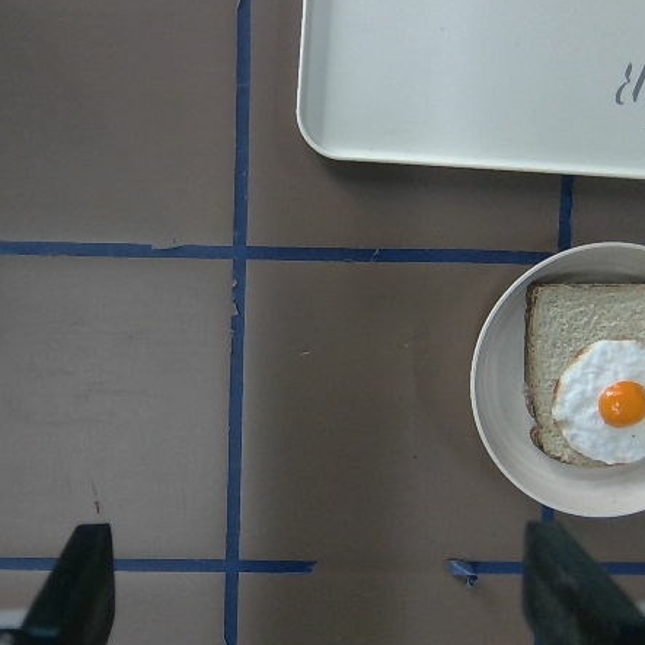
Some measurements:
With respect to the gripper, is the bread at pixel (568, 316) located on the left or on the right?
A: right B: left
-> A: right
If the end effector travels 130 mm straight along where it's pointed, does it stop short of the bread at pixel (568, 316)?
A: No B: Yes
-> B: Yes
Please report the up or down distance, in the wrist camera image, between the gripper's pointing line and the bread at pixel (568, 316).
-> 8 mm up
